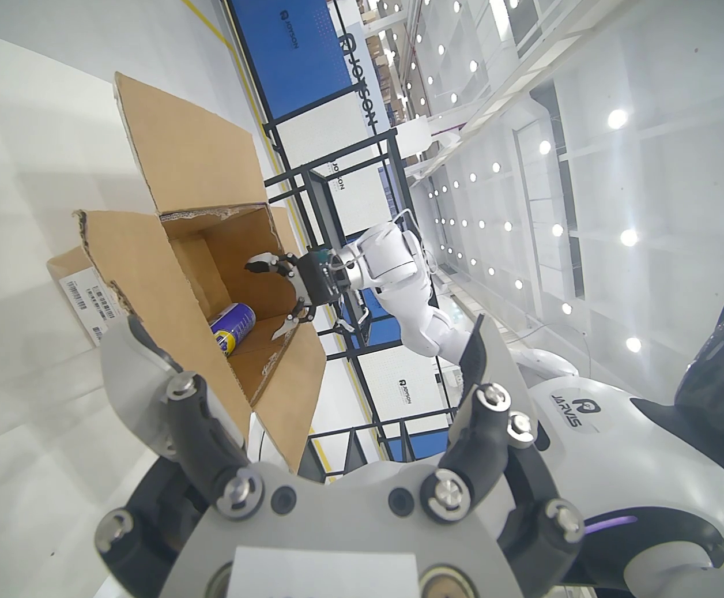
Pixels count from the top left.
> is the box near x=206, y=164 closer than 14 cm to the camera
no
